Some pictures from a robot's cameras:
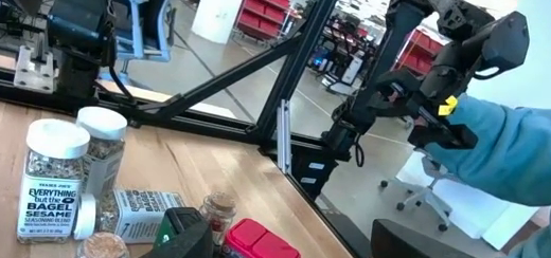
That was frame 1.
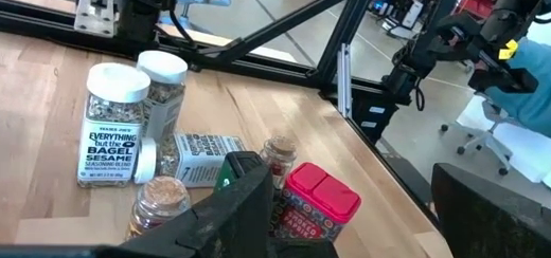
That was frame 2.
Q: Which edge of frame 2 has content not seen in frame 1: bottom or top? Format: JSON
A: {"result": "bottom"}
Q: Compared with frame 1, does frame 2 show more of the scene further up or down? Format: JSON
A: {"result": "down"}
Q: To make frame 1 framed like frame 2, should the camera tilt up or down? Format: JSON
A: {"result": "down"}
